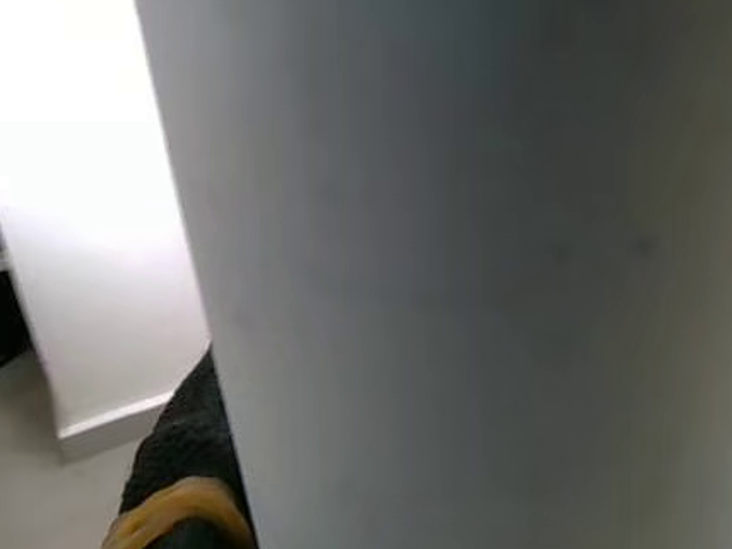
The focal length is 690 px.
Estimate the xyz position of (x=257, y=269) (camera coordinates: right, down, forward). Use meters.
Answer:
(-0.009, -0.001, 0.056)

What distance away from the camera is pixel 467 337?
5.0cm

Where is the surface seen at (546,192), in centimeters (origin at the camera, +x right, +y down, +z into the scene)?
(1.2, -0.5, 4.5)

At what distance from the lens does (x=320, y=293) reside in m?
0.05

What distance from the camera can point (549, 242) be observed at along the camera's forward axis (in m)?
0.05

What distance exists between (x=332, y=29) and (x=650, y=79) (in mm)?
21

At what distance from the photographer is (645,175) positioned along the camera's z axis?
0.04m

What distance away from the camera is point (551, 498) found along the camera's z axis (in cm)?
5.7

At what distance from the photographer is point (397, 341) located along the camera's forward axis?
0.170 ft

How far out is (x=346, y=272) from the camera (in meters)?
0.05

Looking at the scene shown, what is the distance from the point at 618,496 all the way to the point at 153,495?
0.04 metres

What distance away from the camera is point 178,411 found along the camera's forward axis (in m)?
0.08

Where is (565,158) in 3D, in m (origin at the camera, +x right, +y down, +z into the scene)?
(0.013, -0.008, 0.044)

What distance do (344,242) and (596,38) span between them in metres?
0.02

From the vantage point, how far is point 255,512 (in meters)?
0.07

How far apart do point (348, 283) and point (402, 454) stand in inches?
0.61
